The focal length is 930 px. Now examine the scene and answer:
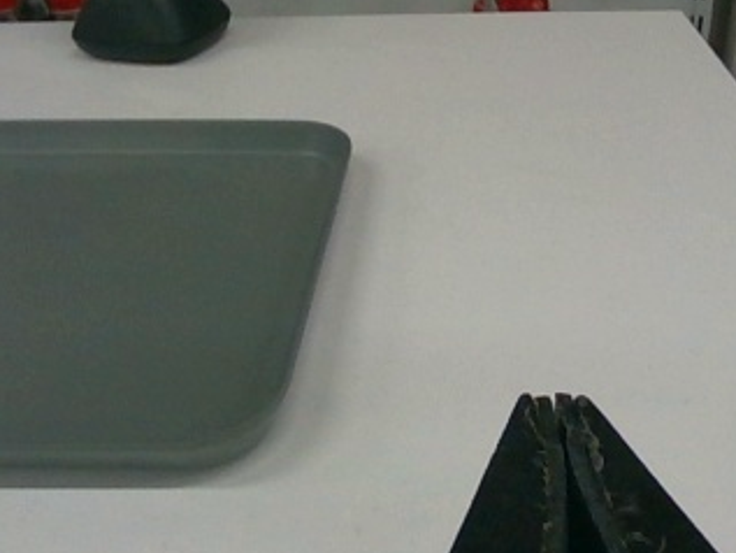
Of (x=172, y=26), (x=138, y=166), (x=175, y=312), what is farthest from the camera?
(x=172, y=26)

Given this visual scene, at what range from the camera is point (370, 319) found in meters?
0.397

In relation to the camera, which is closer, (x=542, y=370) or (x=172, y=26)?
(x=542, y=370)

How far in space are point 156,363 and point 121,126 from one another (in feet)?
0.681

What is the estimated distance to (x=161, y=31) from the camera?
66.0 cm

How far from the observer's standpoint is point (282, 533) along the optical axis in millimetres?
304

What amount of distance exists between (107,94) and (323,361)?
337mm

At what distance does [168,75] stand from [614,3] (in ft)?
2.418

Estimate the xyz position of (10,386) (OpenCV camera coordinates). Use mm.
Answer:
(-134, 41, 371)

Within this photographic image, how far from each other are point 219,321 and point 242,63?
1.049ft

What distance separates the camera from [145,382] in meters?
0.367

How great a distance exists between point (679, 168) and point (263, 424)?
0.290 meters

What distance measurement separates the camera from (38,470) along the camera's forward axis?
1.099ft

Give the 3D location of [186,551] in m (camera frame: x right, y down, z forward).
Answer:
(-0.055, 0.085, 0.301)

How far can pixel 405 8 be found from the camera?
120.2 centimetres

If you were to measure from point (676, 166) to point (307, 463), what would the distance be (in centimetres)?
28.9

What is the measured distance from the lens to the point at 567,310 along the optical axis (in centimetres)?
39.5

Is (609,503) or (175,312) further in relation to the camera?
(175,312)

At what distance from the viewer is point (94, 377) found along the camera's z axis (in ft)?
1.217

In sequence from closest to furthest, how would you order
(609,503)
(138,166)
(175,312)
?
(609,503), (175,312), (138,166)

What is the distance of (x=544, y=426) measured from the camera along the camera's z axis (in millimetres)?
92

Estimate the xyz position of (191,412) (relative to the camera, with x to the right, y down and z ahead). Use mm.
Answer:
(-63, 49, 352)

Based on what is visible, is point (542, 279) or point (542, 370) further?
point (542, 279)
